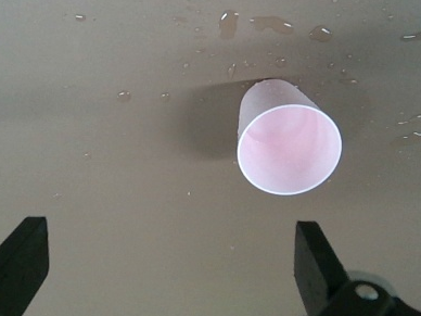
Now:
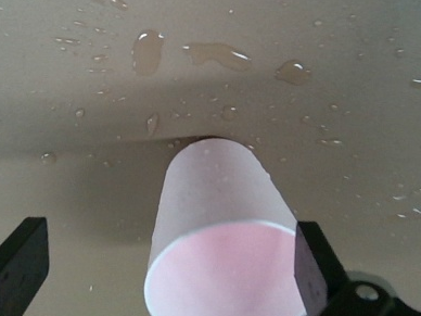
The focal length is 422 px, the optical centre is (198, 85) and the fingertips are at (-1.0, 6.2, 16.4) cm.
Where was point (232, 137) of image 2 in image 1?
[283, 78]
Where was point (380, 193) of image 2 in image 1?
[387, 119]
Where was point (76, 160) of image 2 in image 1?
[182, 97]
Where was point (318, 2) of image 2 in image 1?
out of view
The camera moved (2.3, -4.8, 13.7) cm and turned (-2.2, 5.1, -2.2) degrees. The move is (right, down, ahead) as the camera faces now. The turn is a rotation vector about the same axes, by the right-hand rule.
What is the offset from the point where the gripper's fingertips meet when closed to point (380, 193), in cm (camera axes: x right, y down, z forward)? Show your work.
Match in image 1: (387, 119)
Lens distortion: small
With the camera's turn undone = (387, 119) rotated by (2.2, -5.1, 2.2) degrees = (342, 108)
Disparity in y = 108 − 193 = -85 px
Pixels from centre = 108 − 85 = 23 px
Depth = (focal length × move down − pixels from centre × move ahead) ÷ disparity = (422 × (-4.8) − 23 × 13.7) ÷ (-85) = (-2025.6 − 315.1) ÷ (-85) = -2340.7 ÷ (-85) = 27.5 cm
Right of the camera = (x − centre x) × depth ÷ focal length = (380 − 198) × 27.5 ÷ 422 = 11.9 cm
Down from the camera = (y − centre y) × depth ÷ focal length = (193 − 85) × 27.5 ÷ 422 = 7.0 cm
From the fingertips = (right, down, depth) − fingertips = (11.9, 7.0, 27.5) − (-1.0, 6.2, 16.4) = (12.9, 0.8, 11.1) cm
Between the fingers? no
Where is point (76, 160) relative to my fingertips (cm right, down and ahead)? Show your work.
Match in image 1: (182, 97)
Lens distortion: small
With the camera's turn undone = (182, 97) rotated by (2.2, -5.1, 2.2) degrees = (144, 79)
Disparity in y = 79 − 160 = -81 px
Pixels from centre = 79 − 85 = -6 px
Depth = (focal length × move down − pixels from centre × move ahead) ÷ disparity = (422 × (-4.8) − (-6) × 13.7) ÷ (-81) = (-2025.6 − (-82.2)) ÷ (-81) = -1943.4 ÷ (-81) = 24.0 cm
Right of the camera = (x − centre x) × depth ÷ focal length = (76 − 198) × 24.0 ÷ 422 = -6.9 cm
Down from the camera = (y − centre y) × depth ÷ focal length = (160 − 85) × 24.0 ÷ 422 = 4.3 cm
From the fingertips = (right, down, depth) − fingertips = (-6.9, 4.3, 24.0) − (-1.0, 6.2, 16.4) = (-5.9, -1.9, 7.6) cm
Between the fingers? no
